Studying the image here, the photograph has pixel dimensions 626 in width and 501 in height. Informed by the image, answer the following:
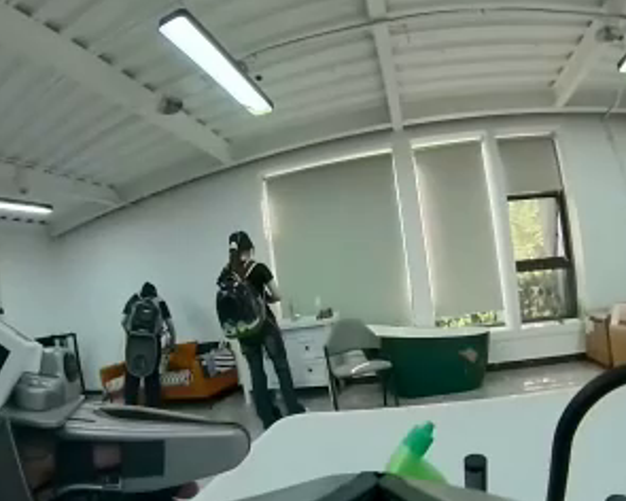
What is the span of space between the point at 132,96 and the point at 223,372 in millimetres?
2691

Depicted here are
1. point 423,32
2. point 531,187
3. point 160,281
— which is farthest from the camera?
point 160,281

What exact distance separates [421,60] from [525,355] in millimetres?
2936

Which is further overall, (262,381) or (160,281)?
(160,281)

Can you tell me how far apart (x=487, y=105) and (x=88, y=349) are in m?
6.203

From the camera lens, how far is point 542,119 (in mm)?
2920

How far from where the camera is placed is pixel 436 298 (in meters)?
3.166

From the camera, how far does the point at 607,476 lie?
15.80 inches

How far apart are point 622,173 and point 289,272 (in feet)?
12.705

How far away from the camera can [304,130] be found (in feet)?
11.305

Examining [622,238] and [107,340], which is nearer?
[622,238]

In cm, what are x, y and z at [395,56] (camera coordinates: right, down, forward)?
(61.5, -163.1, 250.0)

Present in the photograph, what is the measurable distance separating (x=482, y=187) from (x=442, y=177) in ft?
1.468

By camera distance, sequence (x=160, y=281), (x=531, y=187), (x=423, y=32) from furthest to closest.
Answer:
(x=160, y=281) → (x=531, y=187) → (x=423, y=32)

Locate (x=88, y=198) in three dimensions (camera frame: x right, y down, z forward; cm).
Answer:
(-290.5, -76.4, 395.4)

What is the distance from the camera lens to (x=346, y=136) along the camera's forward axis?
3.583 metres

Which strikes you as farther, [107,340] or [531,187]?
[107,340]

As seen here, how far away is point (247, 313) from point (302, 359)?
2.688ft

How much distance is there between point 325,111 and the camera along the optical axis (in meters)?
3.269

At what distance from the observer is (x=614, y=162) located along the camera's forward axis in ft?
8.386

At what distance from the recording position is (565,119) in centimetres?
282.8

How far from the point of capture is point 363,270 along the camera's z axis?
340.7cm

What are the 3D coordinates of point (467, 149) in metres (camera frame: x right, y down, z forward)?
(1.630, -1.162, 3.258)
